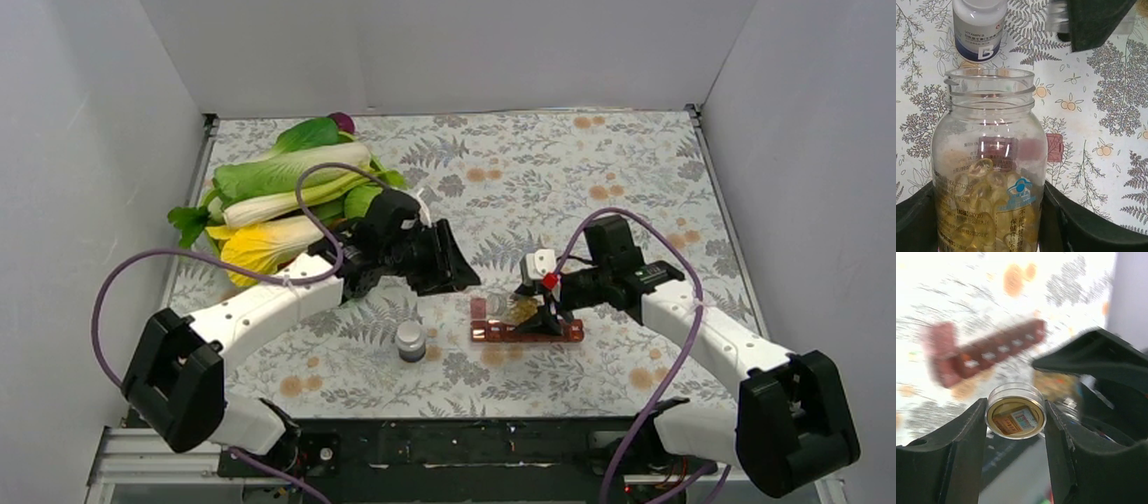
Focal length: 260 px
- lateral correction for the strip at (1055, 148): right
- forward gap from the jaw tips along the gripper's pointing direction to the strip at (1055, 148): 74 millimeters
